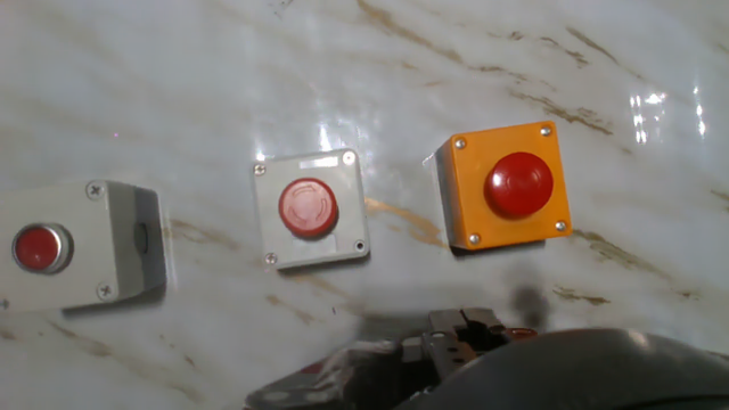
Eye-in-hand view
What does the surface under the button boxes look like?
Glossy, marble-patterned surface
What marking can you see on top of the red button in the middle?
It has curved arrow-like markings on its top.
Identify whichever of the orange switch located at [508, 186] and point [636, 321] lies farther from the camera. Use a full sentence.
Between the orange switch located at [508, 186] and point [636, 321], the one lying at greater depth is point [636, 321].
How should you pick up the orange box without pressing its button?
I should grip it by its opposite sides and keep my fingers clear of the button on top.
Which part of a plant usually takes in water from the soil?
The roots
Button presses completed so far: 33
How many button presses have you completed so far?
I have completed 33 button presses so far.
